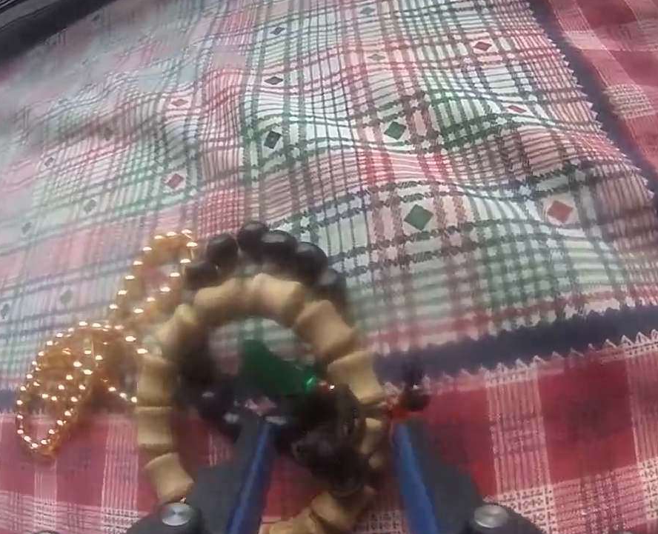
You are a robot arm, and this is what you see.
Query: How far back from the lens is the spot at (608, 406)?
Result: Maybe 11.3 centimeters.
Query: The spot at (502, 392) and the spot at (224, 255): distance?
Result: The distance is about 10.6 centimeters.
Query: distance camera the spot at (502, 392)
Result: 12.5 centimeters from the camera.
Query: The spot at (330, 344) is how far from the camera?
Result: 12.5 centimeters from the camera.
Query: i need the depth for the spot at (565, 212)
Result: Approximately 14.5 centimeters.
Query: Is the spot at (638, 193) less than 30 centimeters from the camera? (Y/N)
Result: Y
